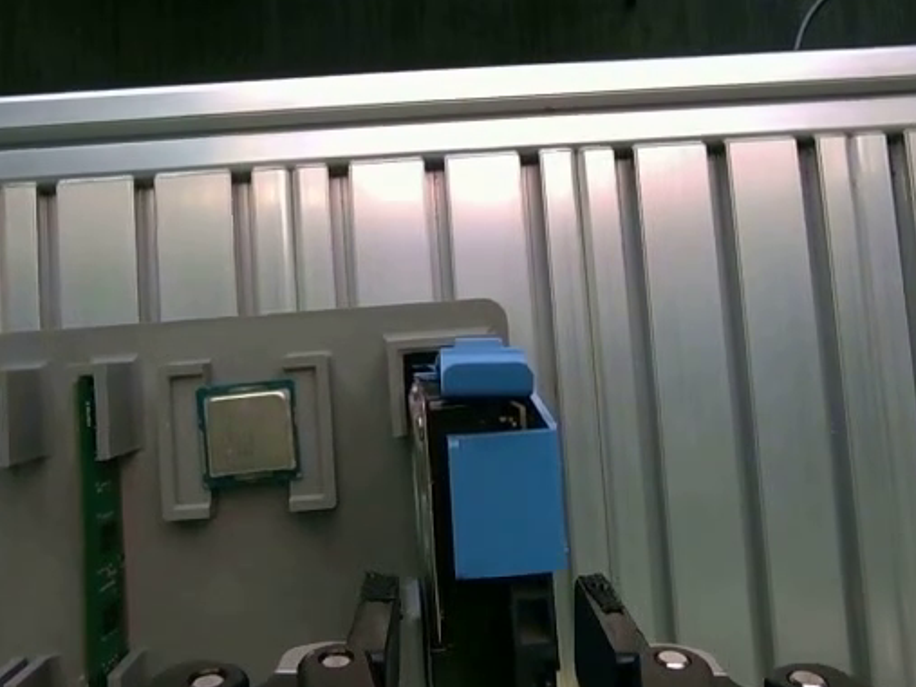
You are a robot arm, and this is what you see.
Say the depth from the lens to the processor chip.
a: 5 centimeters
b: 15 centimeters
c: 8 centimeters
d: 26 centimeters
d: 26 centimeters

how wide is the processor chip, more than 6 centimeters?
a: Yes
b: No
b: No

